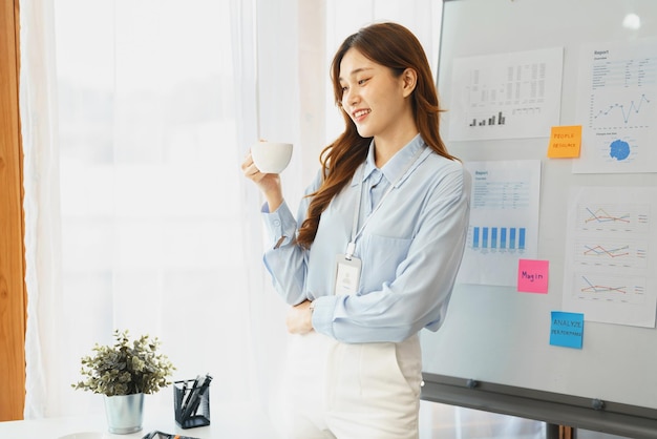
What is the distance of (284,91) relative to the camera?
2.03m

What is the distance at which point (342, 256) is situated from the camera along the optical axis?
1534mm

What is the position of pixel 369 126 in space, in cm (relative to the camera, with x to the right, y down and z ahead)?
(10, -22, 155)

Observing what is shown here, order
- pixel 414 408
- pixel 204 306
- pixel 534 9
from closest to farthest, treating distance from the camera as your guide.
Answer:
pixel 414 408, pixel 534 9, pixel 204 306

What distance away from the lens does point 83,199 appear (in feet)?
6.30

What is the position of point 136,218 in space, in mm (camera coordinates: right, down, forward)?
(-564, -2, 1956)

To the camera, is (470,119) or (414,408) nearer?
(414,408)

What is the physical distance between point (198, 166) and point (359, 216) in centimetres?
64

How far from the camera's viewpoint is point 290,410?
1.54 m

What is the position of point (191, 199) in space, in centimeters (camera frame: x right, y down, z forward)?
(-41, -6, 200)

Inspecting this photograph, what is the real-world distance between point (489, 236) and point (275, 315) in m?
0.70

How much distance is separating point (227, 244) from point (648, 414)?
1218mm

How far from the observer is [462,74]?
5.96ft

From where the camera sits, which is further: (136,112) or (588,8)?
(136,112)

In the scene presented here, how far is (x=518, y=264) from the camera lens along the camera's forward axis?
1708 mm

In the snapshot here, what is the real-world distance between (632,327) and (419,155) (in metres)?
0.64

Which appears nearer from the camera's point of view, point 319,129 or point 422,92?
point 422,92

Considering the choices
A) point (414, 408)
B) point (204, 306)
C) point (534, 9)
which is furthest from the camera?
point (204, 306)

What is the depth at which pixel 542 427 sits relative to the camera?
188cm

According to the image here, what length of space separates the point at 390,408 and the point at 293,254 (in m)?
0.46

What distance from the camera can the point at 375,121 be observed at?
1541mm

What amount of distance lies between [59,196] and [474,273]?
3.88ft

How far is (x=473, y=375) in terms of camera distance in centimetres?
177
